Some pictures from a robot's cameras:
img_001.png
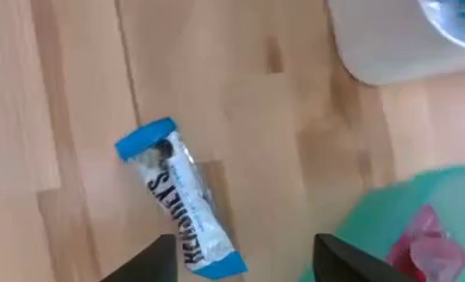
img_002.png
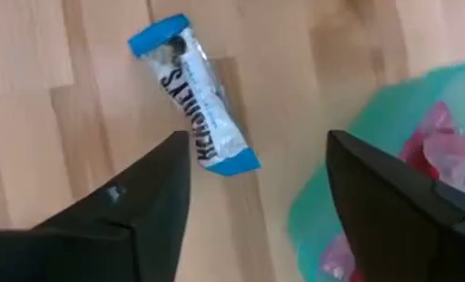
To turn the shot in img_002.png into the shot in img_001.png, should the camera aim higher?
Yes
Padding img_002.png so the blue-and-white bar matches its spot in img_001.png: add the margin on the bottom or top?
Top
